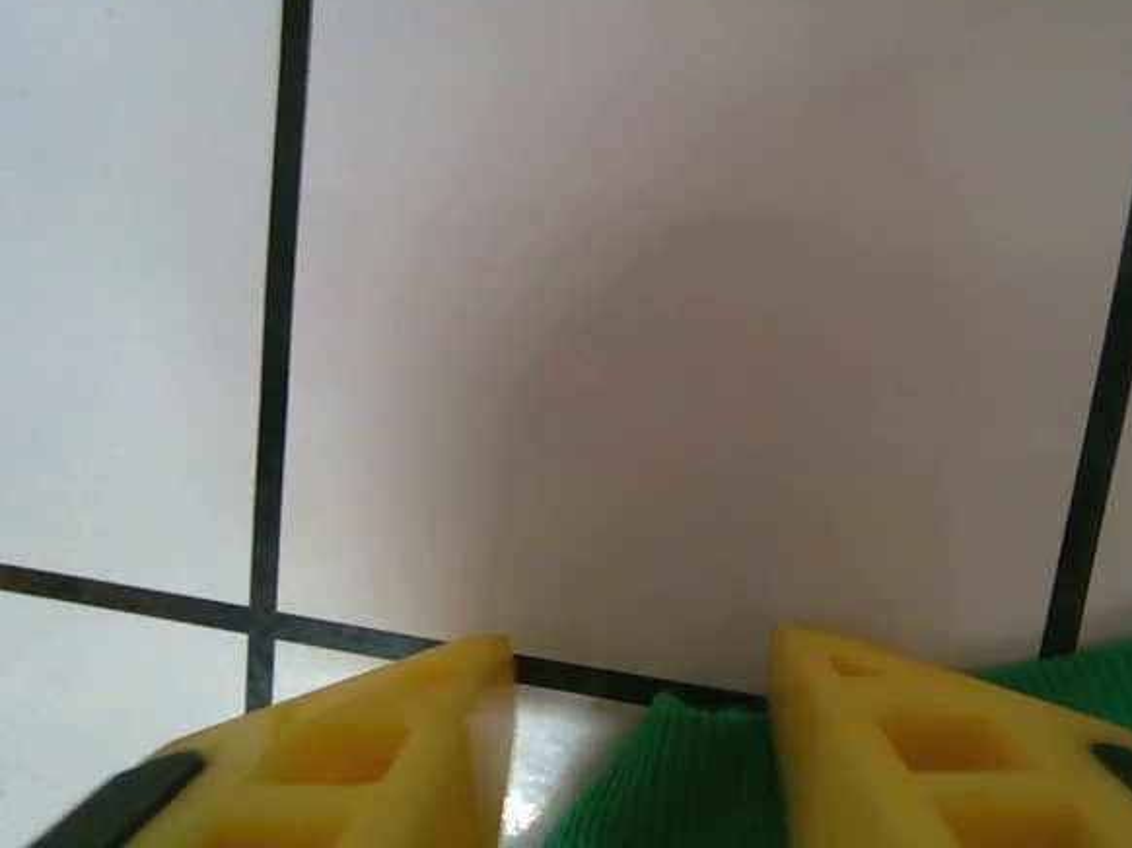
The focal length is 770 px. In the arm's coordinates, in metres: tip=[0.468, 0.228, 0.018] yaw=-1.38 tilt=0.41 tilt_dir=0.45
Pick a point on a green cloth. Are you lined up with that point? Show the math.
Green cloth: pixel (689, 780)
Going straight down, the gripper lands at: (641, 660)
Offset right in the image ≈ 0.007 m
Offset up in the image ≈ -0.013 m
Image right, in the arm's axes = (cos(yaw), sin(yaw)) = (cos(-1.38), sin(-1.38)) = (0.190, -0.982)
Image up, in the arm's axes = (-sin(yaw), cos(yaw)) = (0.982, 0.190)
Move = offset right · image right + offset up · image up = 0.007 · (0.190, -0.982) + (-0.013) · (0.982, 0.190) = (-0.011, -0.009) m
Goal = tip + move = (0.468, 0.228) + (-0.011, -0.009) = (0.457, 0.219) m
Length of the move = √((-0.011)² + (-0.009)²) = 0.014 m
Lined up (within 0.02 m)? 0.014 < 0.02, so yes
